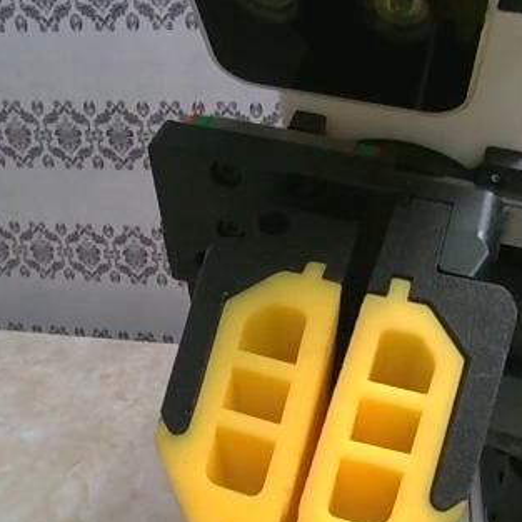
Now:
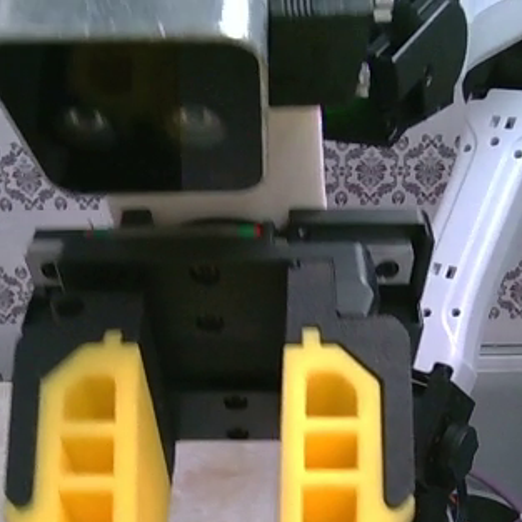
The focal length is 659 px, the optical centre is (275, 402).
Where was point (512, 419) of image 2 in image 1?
out of view
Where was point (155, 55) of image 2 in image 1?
moved
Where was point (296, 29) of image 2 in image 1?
moved
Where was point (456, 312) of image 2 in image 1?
out of view
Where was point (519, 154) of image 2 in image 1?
out of view
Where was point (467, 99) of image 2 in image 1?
out of view
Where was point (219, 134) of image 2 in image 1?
moved
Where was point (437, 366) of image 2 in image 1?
out of view
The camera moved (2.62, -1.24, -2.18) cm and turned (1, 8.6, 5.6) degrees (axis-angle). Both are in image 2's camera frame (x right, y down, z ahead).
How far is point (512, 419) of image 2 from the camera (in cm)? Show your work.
Match in image 1: out of view, so can't triangulate
Estimated depth: about 64.1 cm
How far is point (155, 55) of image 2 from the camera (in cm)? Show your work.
Match in image 1: it moved, so can't triangulate
Estimated depth: about 9.5 cm
